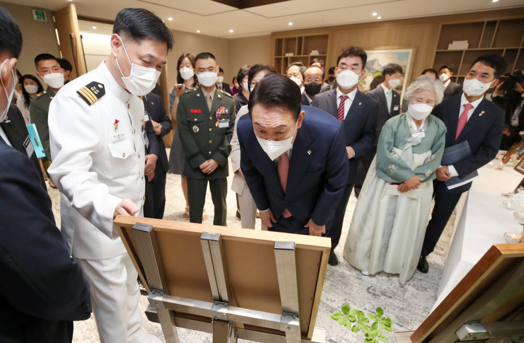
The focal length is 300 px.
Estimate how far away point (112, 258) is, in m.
1.45
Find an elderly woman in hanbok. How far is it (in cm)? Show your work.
Position in the image: (399, 187)
Opposite edges: (373, 273), (430, 77)
Apparent size = √((430 - 373)² + (273 - 77)²) = 204 px
Physical size ≈ 151.0 cm
Distance from the camera = focal length × physical size / apparent size = 300 × 151.0 / 204 = 222.1 cm
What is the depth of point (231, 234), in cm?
100.8
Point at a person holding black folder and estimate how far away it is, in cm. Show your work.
Position in the image: (462, 130)
Opposite edges: (425, 271), (492, 54)
Apparent size = √((492 - 425)² + (271 - 54)²) = 227 px
Physical size ≈ 167.8 cm
Distance from the camera = focal length × physical size / apparent size = 300 × 167.8 / 227 = 221.8 cm
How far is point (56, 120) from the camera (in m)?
1.30
